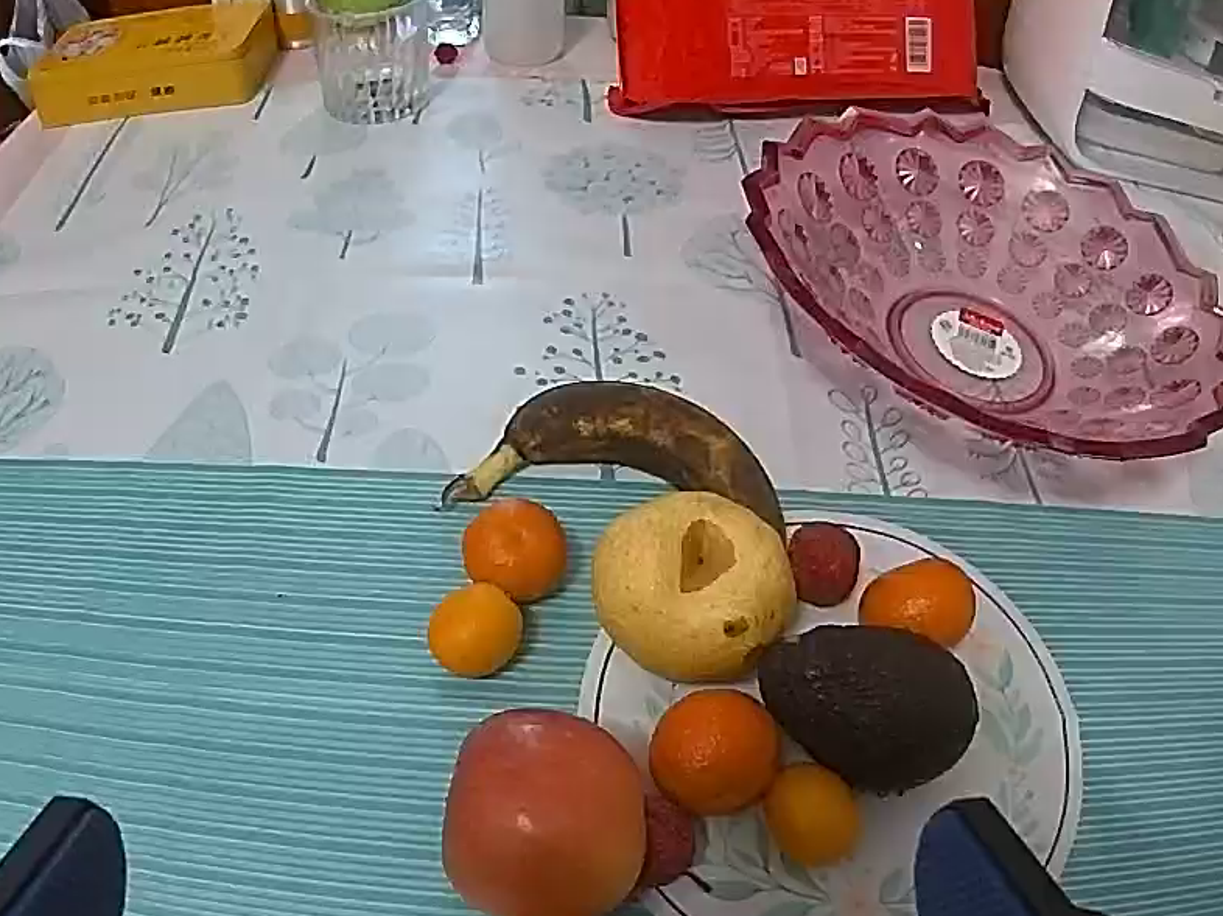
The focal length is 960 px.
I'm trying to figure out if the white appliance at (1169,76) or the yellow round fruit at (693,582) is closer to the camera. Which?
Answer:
The yellow round fruit is in front.
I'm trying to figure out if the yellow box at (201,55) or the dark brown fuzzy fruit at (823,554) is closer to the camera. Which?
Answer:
The dark brown fuzzy fruit is in front.
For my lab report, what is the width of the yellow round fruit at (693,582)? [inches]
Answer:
I'd put it at 3 in.
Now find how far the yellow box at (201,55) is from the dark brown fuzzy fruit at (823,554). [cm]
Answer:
It's about 56 cm.
